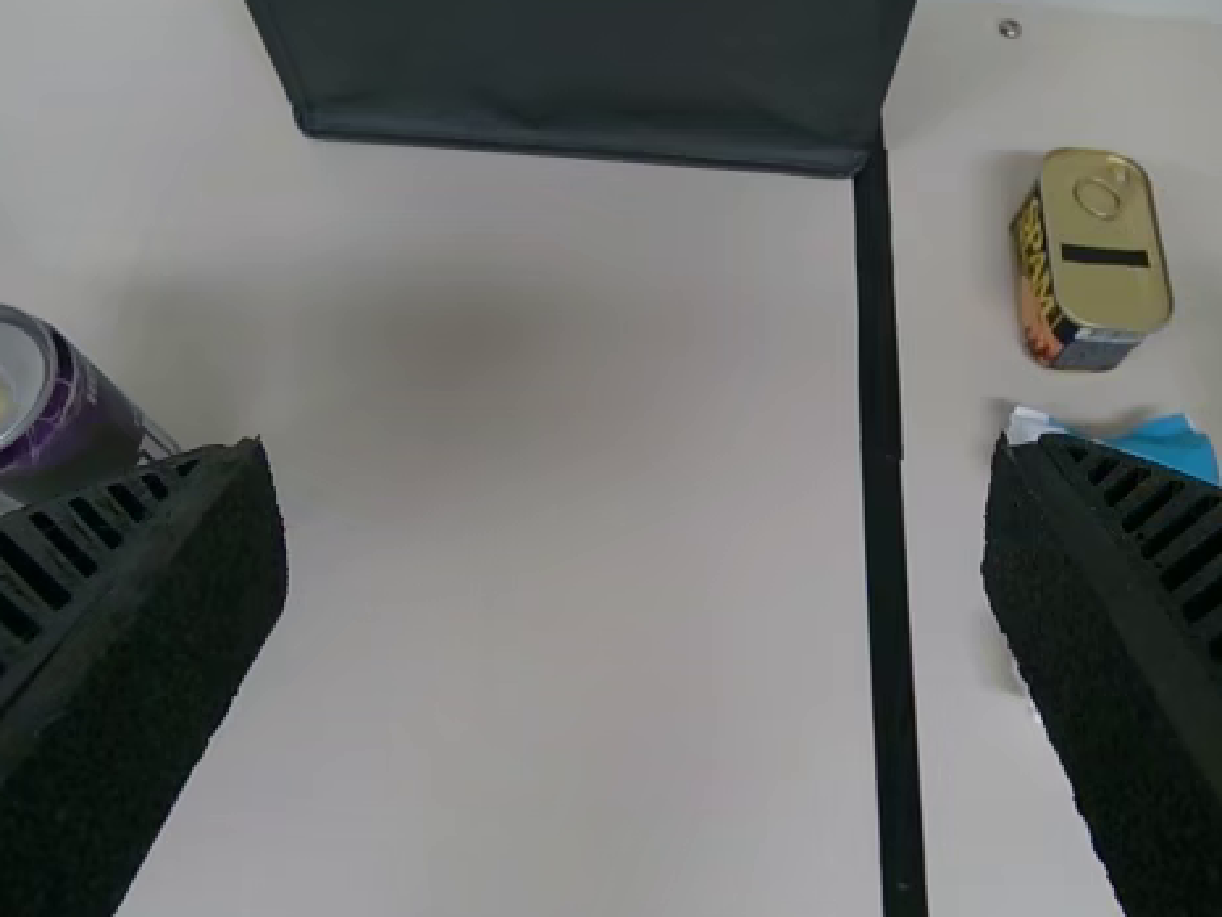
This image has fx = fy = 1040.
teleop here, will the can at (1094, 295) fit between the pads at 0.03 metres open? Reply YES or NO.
NO
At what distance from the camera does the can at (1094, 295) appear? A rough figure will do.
around 46 centimetres
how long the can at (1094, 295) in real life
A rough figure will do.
around 11 centimetres
